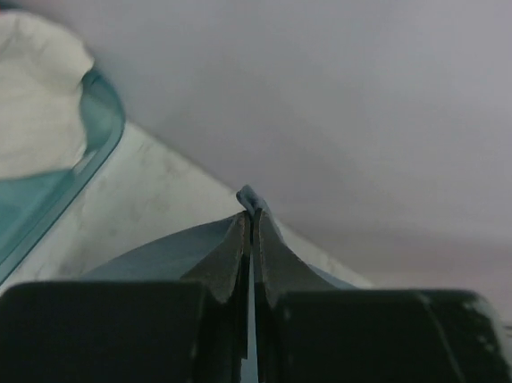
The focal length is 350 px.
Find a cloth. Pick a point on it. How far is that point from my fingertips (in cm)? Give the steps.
Where the fingertips would meet: at (252, 220), depth ≈ 14.9 cm
Cloth: at (28, 65), depth ≈ 43.7 cm
Ahead = object depth - fingertip depth = 43.7 - 14.9 = 28.8 cm
Right of the fingertips ≈ -28.6 cm
Down from the fingertips ≈ -15.8 cm
Total distance = sqrt(ahead^2 + right^2 + down^2) = sqrt(28.8^2 + (-28.6)^2 + (-15.8)^2) = 43.6 cm
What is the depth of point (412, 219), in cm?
57.9
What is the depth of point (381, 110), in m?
0.411
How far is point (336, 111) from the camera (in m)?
0.432
